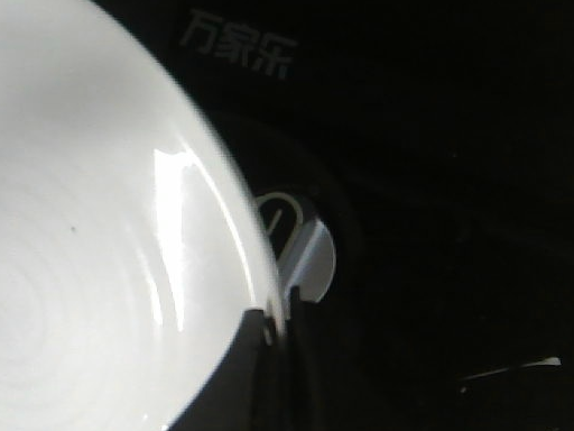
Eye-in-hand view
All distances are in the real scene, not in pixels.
d(point (276, 118), point (138, 74)): 8.8 centimeters
d(point (158, 414), point (135, 190)): 5.5 centimeters
d(point (429, 118), point (528, 357)): 8.3 centimeters
sensor-to-point (485, 336) distance: 18.3 centimeters
depth excess of point (276, 118) over point (135, 190): 7.3 centimeters
point (138, 74) distance from lens: 11.5 centimeters
